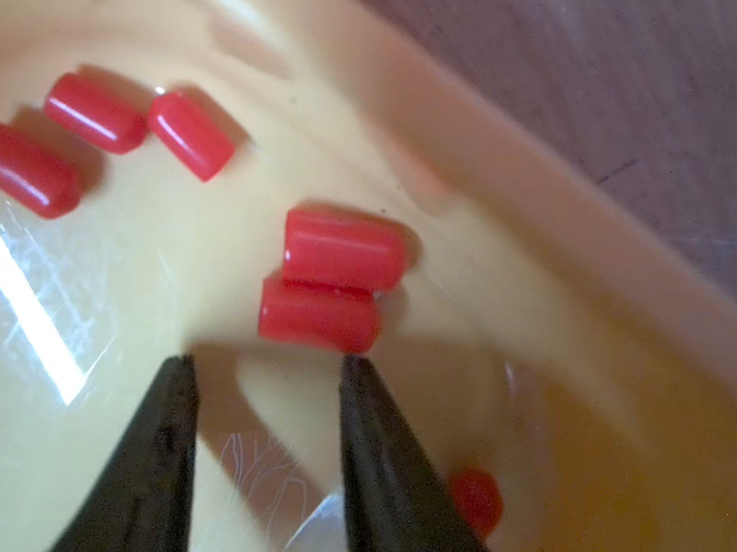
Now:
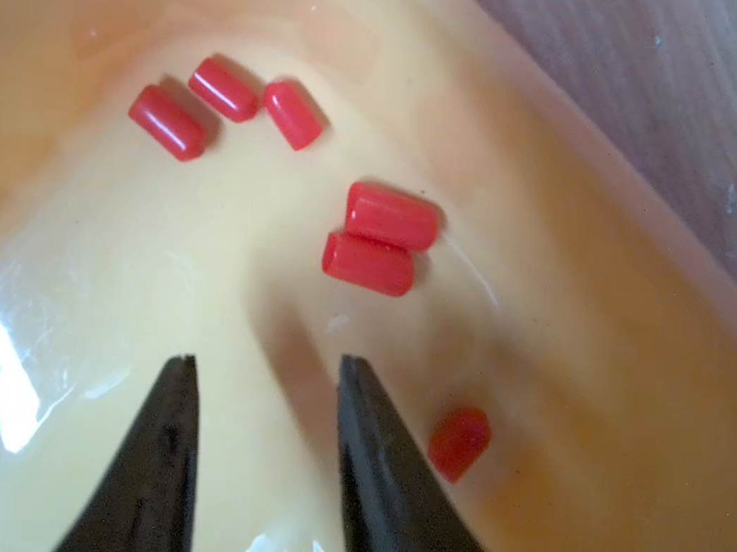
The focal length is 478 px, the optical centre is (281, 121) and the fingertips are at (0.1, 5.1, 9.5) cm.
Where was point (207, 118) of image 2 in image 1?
[81, 153]
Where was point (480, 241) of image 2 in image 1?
[466, 266]
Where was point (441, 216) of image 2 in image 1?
[411, 239]
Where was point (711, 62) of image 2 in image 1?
out of view
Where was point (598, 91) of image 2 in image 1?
[613, 55]
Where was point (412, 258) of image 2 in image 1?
[376, 299]
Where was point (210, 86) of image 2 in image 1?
[74, 112]
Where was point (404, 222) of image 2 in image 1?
[360, 255]
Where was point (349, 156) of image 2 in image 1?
[279, 176]
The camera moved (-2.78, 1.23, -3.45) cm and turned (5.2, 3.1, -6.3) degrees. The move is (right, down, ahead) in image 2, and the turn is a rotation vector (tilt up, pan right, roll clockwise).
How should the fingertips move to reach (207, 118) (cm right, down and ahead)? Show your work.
Same point in image 1: (81, 153)
Lens distortion: small
Corrected for the turn = (81, 153) rotated by (-5.2, -3.1, 6.3) degrees = (43, 174)
Shift in x = 43 - 207 = -164 px
Pixels from centre = 43 - 281 = -238 px
Depth = (focal length * move right - pixels from centre * move ahead) / shift = (478 * (-2.78) - (-238) * (-3.45)) / (-164) = (-1328.84 - 821.1) / (-164) = -2149.94 / (-164) = 13.1 cm
Right of the camera = (x - centre x) * depth / focal length = (207 - 281) * 13.1 / 478 = -2.0 cm
Down from the camera = (y - centre y) * depth / focal length = (118 - 121) * 13.1 / 478 = -0.1 cm
From the fingertips = (right, down, depth) - fingertips = (-2.0, -0.1, 13.1) - (0.1, 5.1, 9.5) = (-2.1, -5.2, 3.6) cm
If I closed now, would that point be between the fingertips? no
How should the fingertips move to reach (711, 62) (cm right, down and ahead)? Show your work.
Same point in image 1: out of view, so can't triangulate
Estimated depth ~ 14.7 cm
Right of the camera = (x - centre x) * depth / focal length = (711 - 281) * 14.7 / 478 = 13.2 cm
Down from the camera = (y - centre y) * depth / focal length = (62 - 121) * 14.7 / 478 = -1.8 cm
From the fingertips = (right, down, depth) - fingertips = (13.2, -1.8, 14.7) - (0.1, 5.1, 9.5) = (13.1, -6.9, 5.2) cm
If I closed now, would that point be between the fingertips? no
